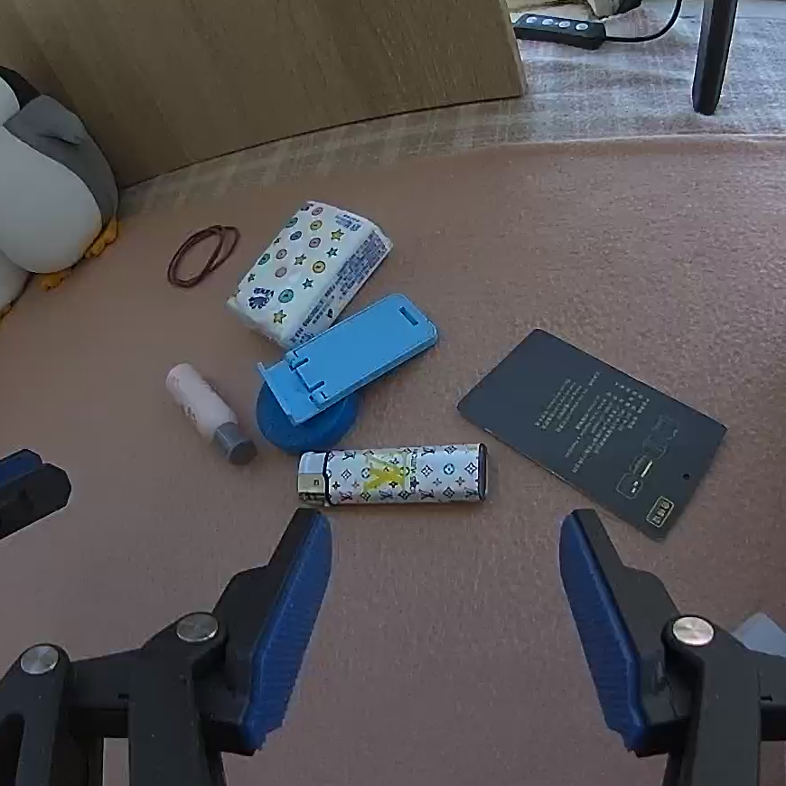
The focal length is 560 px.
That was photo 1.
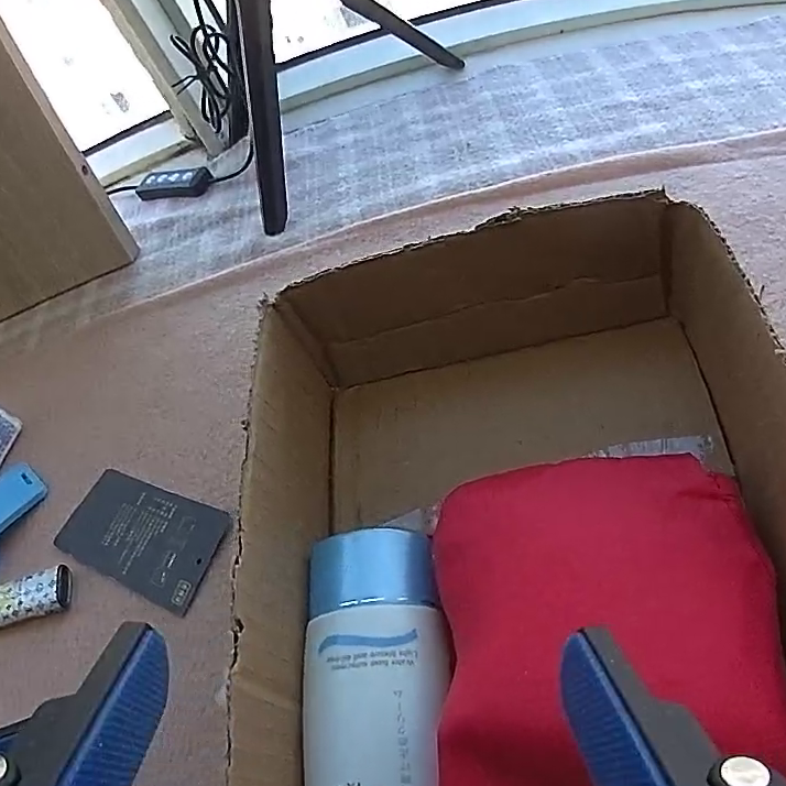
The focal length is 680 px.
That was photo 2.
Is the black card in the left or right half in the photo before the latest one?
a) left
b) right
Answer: b
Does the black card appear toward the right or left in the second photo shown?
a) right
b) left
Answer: b
